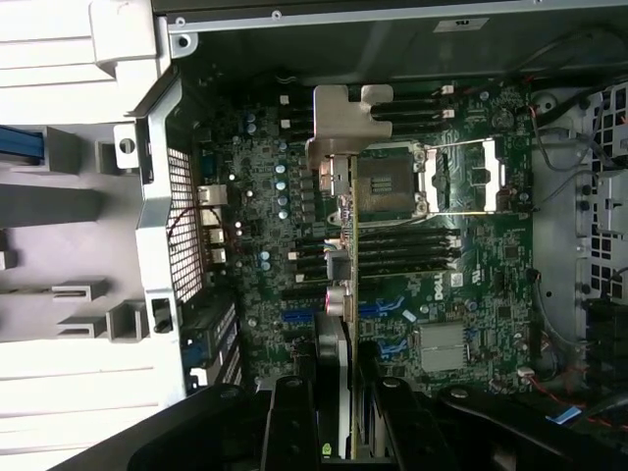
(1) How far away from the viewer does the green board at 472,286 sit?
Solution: 36.9 cm
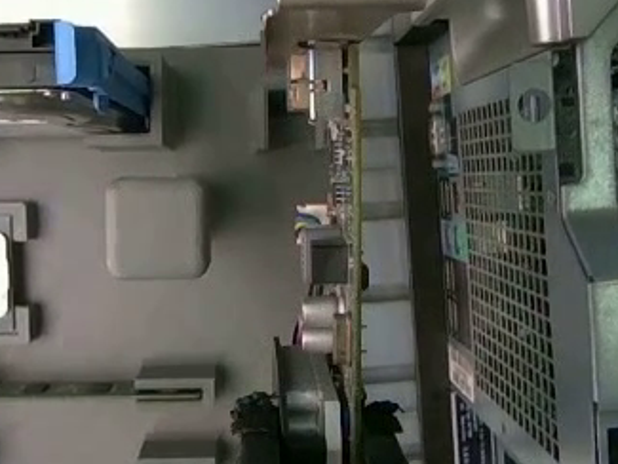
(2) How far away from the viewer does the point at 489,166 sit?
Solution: 26.7 cm
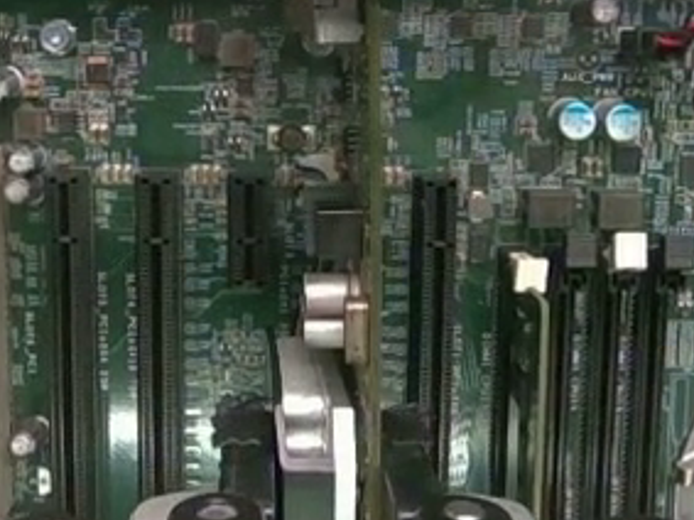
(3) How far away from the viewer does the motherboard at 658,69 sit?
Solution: 21.5 cm
